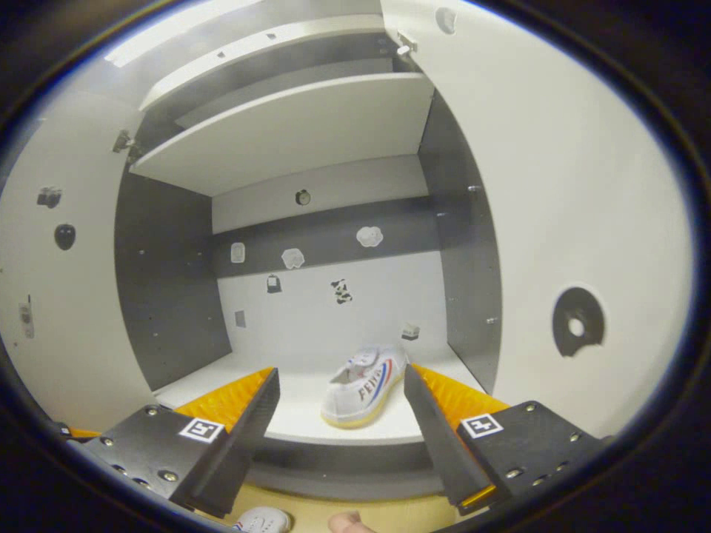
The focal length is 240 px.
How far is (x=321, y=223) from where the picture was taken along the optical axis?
473 millimetres

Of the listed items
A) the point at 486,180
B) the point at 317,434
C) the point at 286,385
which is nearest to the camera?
the point at 486,180

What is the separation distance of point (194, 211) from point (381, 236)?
1.387 feet

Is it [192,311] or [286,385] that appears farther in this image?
[192,311]

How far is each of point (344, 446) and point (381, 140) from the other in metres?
0.517

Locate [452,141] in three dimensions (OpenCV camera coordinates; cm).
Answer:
(11.5, -16.5, 22.4)

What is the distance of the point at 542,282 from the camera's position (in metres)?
0.153

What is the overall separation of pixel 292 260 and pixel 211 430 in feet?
1.450

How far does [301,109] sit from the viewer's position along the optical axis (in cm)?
25.6

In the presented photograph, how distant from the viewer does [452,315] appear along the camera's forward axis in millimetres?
390

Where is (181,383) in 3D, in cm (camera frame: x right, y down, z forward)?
(-32.1, 24.8, 30.1)

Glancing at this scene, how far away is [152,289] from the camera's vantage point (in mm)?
302

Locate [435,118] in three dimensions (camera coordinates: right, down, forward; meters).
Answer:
(0.115, -0.231, 0.256)

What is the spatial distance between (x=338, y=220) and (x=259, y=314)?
29.3 cm

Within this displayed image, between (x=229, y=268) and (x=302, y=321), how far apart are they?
22.2 cm

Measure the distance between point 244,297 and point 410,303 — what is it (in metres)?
0.364

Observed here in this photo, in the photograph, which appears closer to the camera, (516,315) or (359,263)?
(516,315)

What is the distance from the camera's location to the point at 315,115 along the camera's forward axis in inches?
10.92

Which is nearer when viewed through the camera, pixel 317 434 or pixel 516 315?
pixel 516 315

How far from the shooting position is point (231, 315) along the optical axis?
1.649 feet

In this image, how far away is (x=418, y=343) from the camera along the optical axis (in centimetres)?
45.0

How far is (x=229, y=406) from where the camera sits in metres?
0.083

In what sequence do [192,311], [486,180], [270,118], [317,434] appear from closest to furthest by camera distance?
[486,180] < [317,434] < [270,118] < [192,311]
